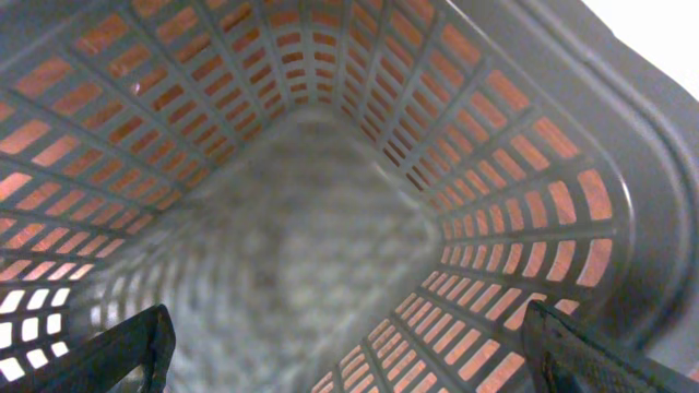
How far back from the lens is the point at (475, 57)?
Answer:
Its depth is about 7.3 inches.
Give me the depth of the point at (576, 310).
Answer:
Somewhere near 6.5 inches.
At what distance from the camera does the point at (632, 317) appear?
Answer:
I'd estimate 5.5 inches.
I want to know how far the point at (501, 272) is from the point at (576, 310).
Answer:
~3.1 inches
